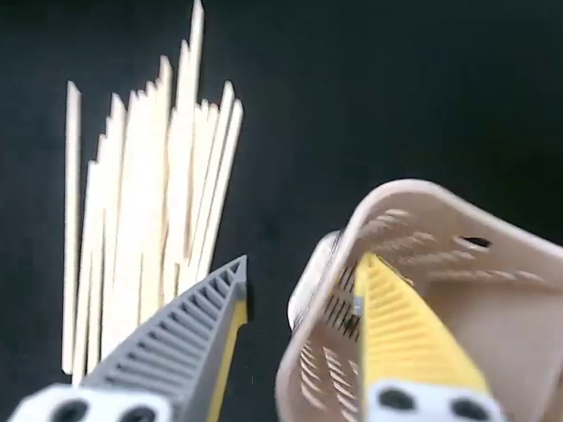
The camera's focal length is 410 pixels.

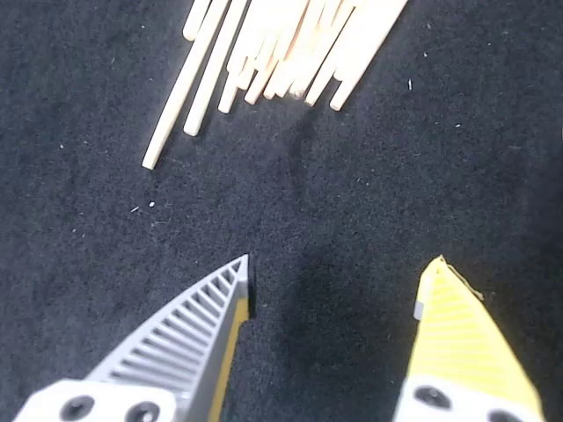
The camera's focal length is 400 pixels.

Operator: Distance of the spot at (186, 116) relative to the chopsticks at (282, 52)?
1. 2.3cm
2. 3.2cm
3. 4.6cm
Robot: 3
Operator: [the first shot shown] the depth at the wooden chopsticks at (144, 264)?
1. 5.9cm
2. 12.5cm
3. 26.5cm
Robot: 3
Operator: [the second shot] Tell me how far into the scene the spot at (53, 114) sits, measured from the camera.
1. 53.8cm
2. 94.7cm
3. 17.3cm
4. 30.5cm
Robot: 3
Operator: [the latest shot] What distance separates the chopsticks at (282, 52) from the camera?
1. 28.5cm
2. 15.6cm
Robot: 2
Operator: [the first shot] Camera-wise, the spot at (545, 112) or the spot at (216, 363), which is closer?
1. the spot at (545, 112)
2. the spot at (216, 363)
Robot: 2
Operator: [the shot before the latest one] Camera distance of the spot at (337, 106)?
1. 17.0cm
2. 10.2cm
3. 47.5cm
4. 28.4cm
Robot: 4
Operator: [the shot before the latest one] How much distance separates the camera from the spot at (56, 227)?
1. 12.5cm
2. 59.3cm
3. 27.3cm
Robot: 3
